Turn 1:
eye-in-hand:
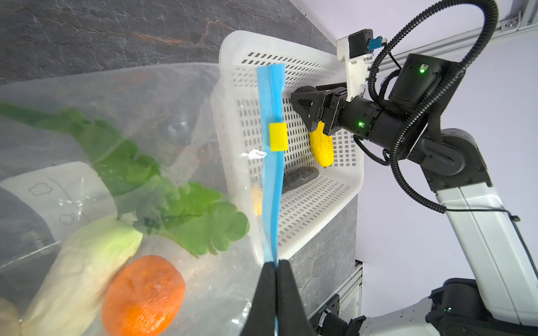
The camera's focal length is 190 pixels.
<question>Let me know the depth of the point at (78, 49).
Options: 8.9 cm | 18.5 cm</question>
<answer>18.5 cm</answer>
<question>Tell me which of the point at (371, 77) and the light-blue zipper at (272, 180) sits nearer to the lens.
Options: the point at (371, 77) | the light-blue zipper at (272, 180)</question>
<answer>the light-blue zipper at (272, 180)</answer>
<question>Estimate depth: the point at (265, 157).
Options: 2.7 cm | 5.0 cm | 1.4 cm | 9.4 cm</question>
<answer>9.4 cm</answer>
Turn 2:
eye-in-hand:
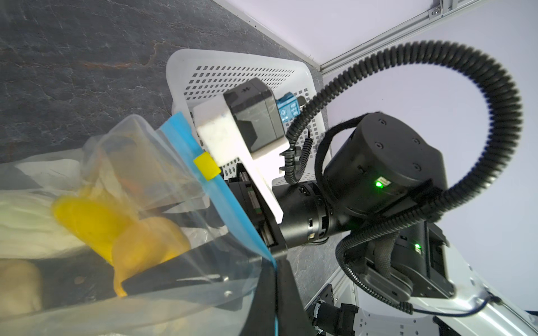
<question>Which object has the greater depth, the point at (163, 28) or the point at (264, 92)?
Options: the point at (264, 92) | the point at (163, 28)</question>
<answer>the point at (163, 28)</answer>
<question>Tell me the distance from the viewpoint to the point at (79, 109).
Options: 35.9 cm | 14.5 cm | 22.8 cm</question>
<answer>22.8 cm</answer>
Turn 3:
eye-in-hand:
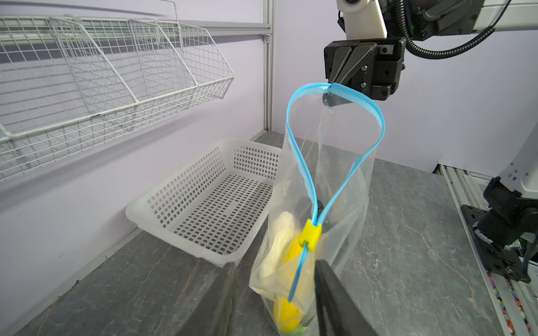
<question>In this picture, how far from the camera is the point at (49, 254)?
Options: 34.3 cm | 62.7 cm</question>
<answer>34.3 cm</answer>
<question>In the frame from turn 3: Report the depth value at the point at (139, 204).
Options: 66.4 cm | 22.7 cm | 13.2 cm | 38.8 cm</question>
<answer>38.8 cm</answer>
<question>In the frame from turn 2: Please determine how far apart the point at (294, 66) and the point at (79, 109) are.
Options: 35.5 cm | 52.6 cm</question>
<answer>35.5 cm</answer>
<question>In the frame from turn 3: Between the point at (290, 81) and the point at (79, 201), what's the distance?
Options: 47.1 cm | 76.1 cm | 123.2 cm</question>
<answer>76.1 cm</answer>
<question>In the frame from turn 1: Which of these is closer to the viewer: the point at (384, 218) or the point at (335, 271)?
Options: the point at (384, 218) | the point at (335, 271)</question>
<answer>the point at (335, 271)</answer>
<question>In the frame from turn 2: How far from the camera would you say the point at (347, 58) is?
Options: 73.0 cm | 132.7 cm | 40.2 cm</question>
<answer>73.0 cm</answer>
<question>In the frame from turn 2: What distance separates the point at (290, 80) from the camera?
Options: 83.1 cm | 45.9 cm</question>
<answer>45.9 cm</answer>
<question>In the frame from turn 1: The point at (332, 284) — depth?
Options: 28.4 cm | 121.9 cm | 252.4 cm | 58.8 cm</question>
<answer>58.8 cm</answer>
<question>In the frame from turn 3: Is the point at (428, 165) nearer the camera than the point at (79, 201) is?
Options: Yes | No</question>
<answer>No</answer>
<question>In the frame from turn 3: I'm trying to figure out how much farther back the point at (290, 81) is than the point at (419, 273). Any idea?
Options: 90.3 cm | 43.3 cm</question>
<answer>43.3 cm</answer>
